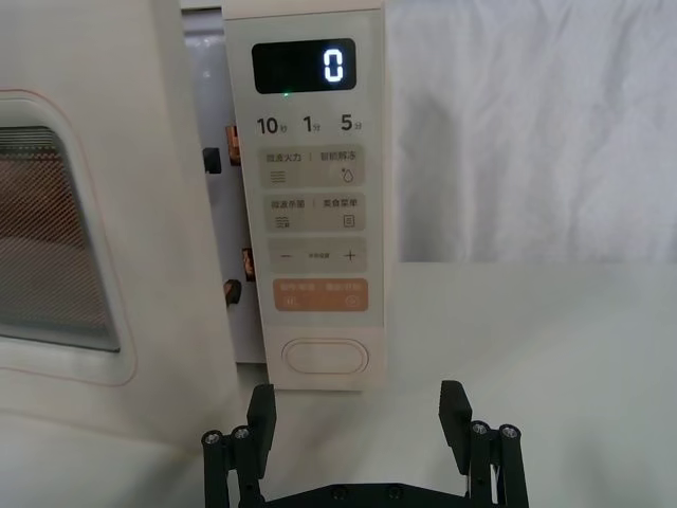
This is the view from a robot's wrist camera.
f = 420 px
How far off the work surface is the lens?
21.3 cm.
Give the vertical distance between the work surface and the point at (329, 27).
23.5 cm.
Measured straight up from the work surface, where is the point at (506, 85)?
19.7 cm.
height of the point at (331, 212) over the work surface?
14.1 cm.
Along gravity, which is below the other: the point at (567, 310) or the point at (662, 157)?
The point at (567, 310).
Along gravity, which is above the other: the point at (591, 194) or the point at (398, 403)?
The point at (591, 194).
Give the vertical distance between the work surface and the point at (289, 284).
9.6 cm.
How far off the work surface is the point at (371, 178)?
16.1 cm.
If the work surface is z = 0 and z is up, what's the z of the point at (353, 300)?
8.5 cm.
